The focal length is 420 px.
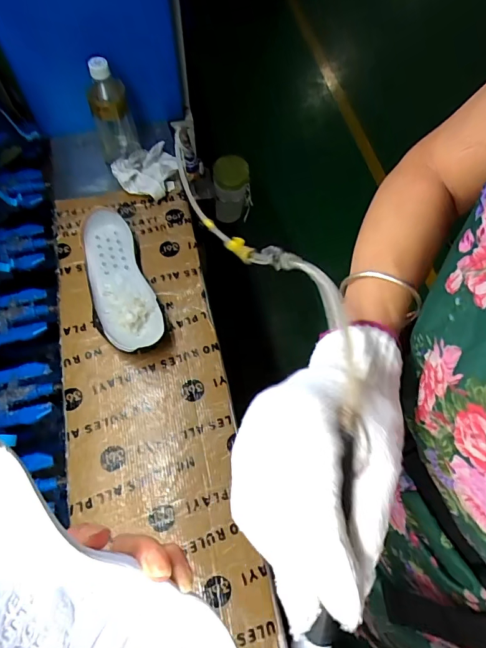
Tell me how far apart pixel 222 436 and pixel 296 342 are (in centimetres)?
58.8

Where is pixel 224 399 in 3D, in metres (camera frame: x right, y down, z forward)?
(-0.027, 0.110, 0.609)

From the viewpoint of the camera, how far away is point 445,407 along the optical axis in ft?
0.769

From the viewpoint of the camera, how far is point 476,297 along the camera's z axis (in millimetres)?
215

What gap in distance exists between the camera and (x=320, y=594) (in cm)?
18.6

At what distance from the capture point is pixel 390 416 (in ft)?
0.733

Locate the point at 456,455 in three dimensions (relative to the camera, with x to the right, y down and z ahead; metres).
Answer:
(0.118, 0.073, 0.231)

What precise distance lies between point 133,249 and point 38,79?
0.328m

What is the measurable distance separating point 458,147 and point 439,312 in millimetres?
145

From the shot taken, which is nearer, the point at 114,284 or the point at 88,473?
the point at 88,473

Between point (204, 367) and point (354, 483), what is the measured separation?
43.5cm

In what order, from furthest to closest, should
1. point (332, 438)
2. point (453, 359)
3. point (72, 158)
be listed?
point (72, 158), point (453, 359), point (332, 438)

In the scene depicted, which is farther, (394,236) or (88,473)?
(88,473)

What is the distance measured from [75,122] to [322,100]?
111.1cm

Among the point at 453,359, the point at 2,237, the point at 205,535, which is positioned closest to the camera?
the point at 453,359

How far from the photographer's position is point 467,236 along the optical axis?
225 mm

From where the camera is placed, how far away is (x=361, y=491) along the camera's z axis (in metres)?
0.205

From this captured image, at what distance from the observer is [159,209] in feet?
2.387

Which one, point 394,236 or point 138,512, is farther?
point 138,512

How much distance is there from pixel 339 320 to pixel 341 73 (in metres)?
1.599

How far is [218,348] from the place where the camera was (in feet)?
2.097

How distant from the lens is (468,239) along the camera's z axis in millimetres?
225

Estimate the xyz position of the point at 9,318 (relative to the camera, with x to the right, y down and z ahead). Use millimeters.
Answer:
(-378, -9, 677)
